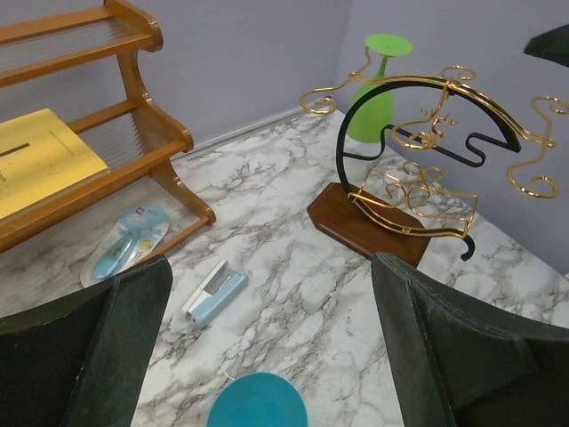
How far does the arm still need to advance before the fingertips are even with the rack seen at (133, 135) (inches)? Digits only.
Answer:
13.5
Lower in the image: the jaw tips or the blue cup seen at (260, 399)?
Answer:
the blue cup seen at (260, 399)
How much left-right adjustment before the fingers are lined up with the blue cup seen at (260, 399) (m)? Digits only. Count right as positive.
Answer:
-0.018
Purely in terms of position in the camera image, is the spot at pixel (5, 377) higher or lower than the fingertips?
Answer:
lower
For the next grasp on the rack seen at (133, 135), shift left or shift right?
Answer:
left
